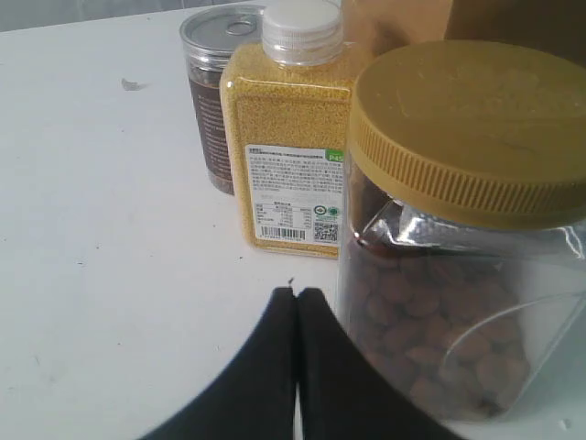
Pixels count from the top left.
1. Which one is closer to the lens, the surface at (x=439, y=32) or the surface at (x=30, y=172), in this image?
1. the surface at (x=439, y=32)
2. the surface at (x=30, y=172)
1
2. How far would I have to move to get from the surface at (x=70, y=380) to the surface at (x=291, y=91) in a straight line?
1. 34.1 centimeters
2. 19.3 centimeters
2
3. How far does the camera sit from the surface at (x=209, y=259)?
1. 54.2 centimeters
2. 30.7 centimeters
2
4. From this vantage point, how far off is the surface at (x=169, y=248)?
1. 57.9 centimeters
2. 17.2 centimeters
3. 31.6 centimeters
3
